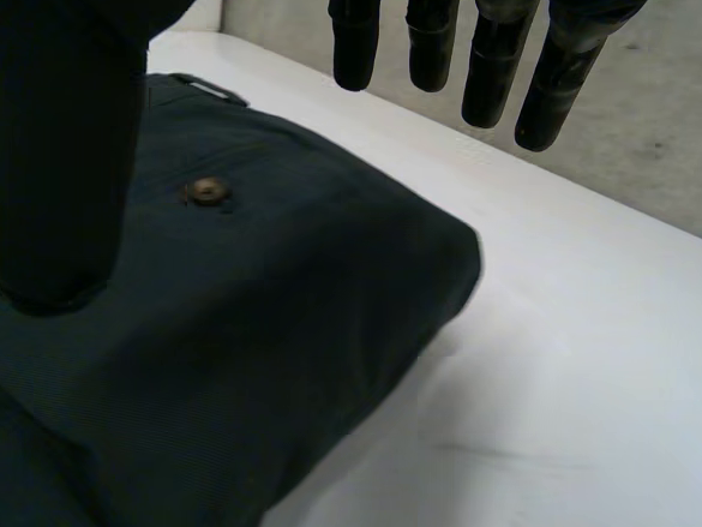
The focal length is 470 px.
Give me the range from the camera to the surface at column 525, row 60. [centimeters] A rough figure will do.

62 centimeters or so.

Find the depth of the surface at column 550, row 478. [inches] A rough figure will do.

About 8 inches from the camera.

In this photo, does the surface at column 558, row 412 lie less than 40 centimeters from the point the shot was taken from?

Yes.

